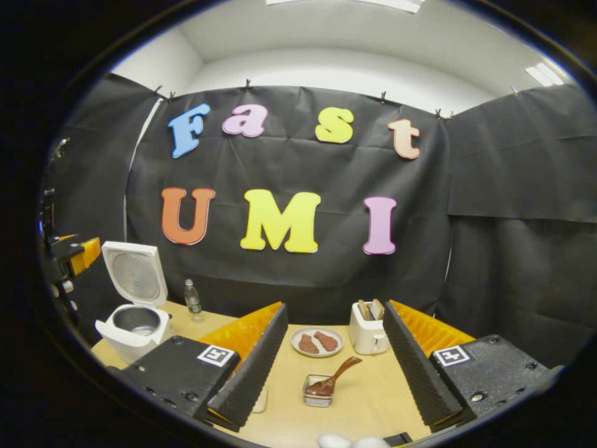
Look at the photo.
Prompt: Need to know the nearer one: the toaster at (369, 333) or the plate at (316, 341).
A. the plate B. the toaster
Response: B

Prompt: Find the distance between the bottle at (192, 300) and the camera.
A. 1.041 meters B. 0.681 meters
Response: B

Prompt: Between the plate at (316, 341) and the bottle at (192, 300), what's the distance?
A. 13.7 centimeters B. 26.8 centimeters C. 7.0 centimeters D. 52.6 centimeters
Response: D

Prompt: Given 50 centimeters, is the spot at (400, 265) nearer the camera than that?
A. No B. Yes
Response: A

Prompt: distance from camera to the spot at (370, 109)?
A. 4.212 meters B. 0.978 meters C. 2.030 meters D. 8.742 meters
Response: B

